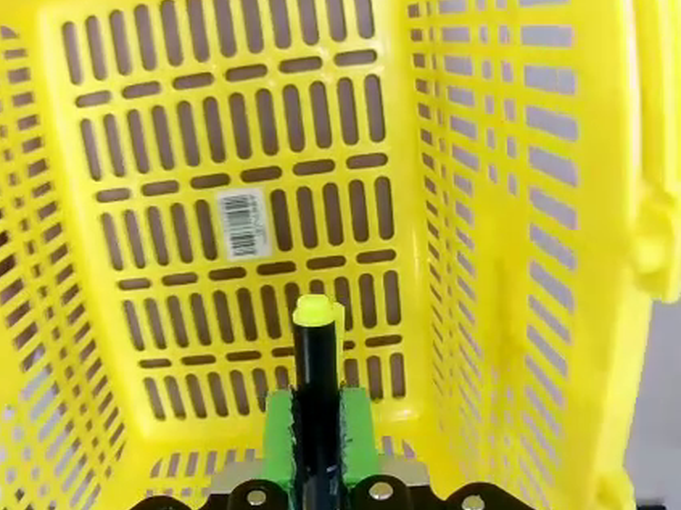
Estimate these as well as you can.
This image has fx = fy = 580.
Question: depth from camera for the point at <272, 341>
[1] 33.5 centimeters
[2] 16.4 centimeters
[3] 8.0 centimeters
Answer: [1]

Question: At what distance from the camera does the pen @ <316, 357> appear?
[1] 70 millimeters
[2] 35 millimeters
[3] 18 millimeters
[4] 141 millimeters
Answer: [4]

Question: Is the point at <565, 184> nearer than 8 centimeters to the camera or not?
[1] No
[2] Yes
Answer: [1]

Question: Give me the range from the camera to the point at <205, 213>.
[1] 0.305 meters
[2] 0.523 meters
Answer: [1]

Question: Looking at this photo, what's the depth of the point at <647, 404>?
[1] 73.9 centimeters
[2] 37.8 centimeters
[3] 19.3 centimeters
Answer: [2]

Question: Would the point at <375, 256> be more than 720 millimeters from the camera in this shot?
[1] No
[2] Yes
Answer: [1]

